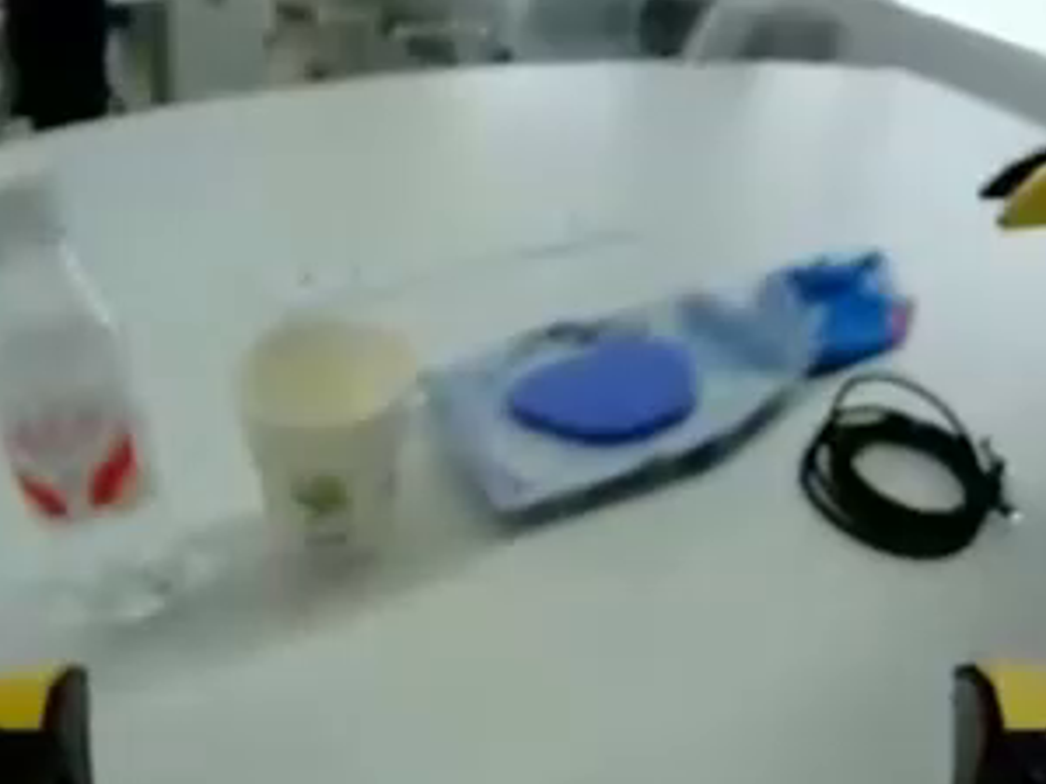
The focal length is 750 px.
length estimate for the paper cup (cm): 9.0
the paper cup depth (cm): 26.3
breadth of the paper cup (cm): 5.4
